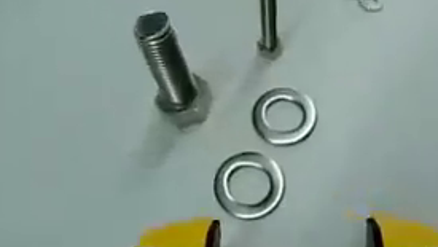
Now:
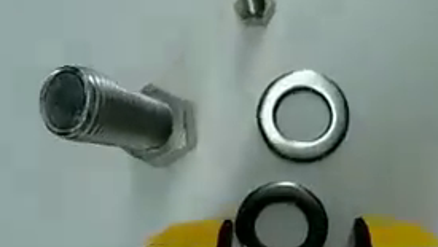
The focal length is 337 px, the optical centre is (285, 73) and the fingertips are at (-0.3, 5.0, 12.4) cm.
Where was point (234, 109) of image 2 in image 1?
[239, 102]
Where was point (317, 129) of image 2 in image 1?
[293, 126]
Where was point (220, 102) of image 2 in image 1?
[230, 96]
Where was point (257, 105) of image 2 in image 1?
[255, 102]
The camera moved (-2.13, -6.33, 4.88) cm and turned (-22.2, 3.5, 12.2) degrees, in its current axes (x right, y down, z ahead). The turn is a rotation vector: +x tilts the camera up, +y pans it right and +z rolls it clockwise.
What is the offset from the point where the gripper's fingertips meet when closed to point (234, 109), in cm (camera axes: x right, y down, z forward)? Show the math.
Match in image 1: (239, 102)
Lens distortion: small
Corrected for the turn = (239, 102) rotated by (22.2, -3.5, -12.2) degrees = (209, -19)
Parallax in y = -19 - 109 = -128 px
Pixels from centre = -19 - 73 = -92 px
Depth = (focal length × move down - pixels from centre × move ahead) / parallax = (337 × (-6.33) - (-92) × 4.88) / (-128) = (-2133.21 - (-448.96)) / (-128) = -1684.25 / (-128) = 13.2 cm
Right of the camera = (x - centre x) × depth / focal length = (234 - 285) × 13.2 / 337 = -2.0 cm
Down from the camera = (y - centre y) × depth / focal length = (109 - 73) × 13.2 / 337 = 1.4 cm
Offset = (right, down, depth) - fingertips = (-2.0, 1.4, 13.2) - (-0.3, 5.0, 12.4) = (-1.7, -3.6, 0.8) cm
Would closing now pinch that exact spot? no
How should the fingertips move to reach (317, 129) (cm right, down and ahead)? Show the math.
Match in image 1: (293, 126)
Lens distortion: small
Corrected for the turn = (293, 126) rotated by (22.2, -3.5, -12.2) degrees = (269, -6)
Parallax in y = -6 - 129 = -135 px
Pixels from centre = -6 - 73 = -79 px
Depth = (focal length × move down - pixels from centre × move ahead) / parallax = (337 × (-6.33) - (-79) × 4.88) / (-135) = (-2133.21 - (-385.52)) / (-135) = -1747.69 / (-135) = 12.9 cm
Right of the camera = (x - centre x) × depth / focal length = (317 - 285) × 12.9 / 337 = 1.2 cm
Down from the camera = (y - centre y) × depth / focal length = (129 - 73) × 12.9 / 337 = 2.1 cm
Offset = (right, down, depth) - fingertips = (1.2, 2.1, 12.9) - (-0.3, 5.0, 12.4) = (1.5, -2.9, 0.5) cm
Would closing now pinch that exact spot? no
